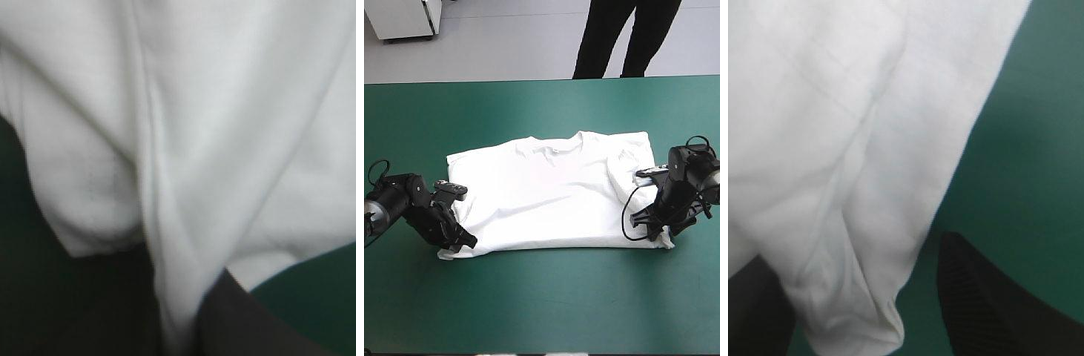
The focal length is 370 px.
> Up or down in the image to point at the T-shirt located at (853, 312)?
Down
